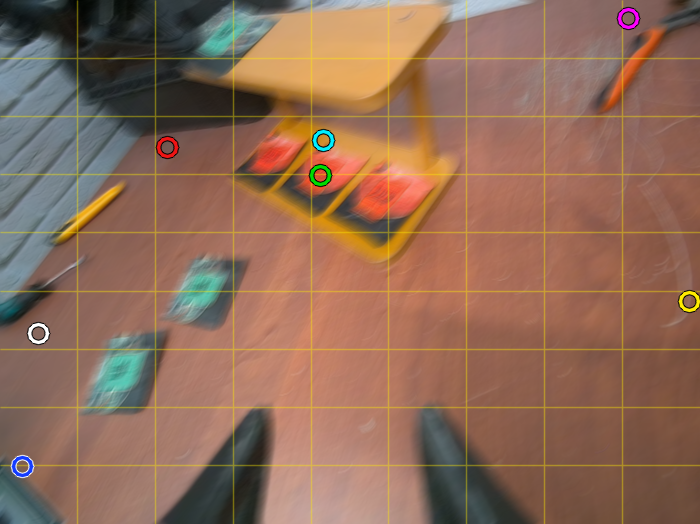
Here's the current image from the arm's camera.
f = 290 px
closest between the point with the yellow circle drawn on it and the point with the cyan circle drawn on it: The point with the yellow circle drawn on it
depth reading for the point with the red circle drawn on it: 57.4 centimetres
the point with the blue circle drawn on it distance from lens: 31.6 centimetres
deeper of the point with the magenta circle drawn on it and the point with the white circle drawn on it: The point with the white circle drawn on it
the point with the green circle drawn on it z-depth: 36.5 centimetres
